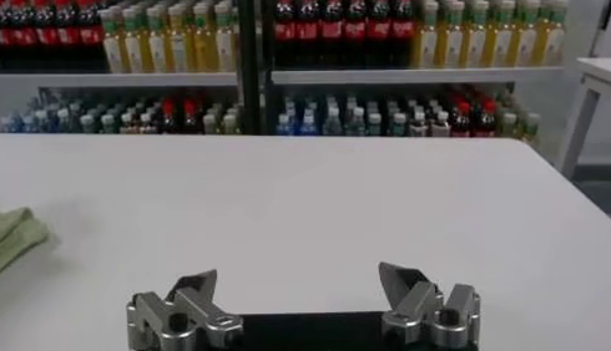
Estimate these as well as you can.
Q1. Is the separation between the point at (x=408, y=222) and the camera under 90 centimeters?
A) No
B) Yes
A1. B

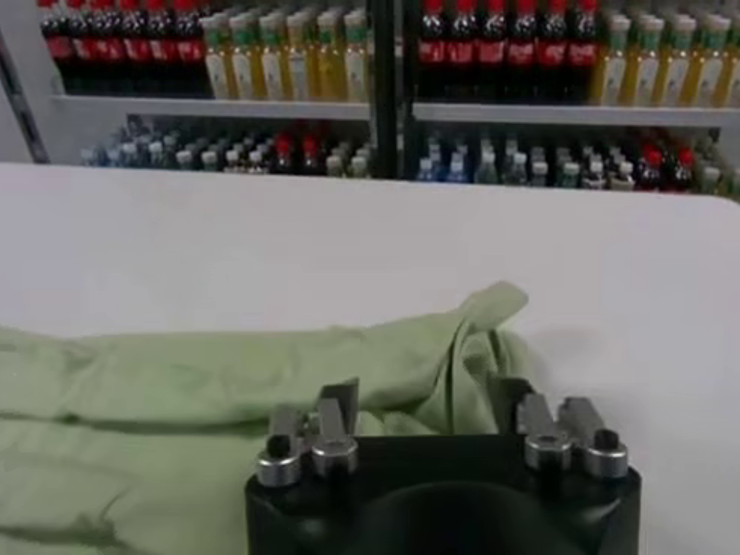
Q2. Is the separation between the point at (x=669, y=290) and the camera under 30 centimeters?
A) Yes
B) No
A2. B

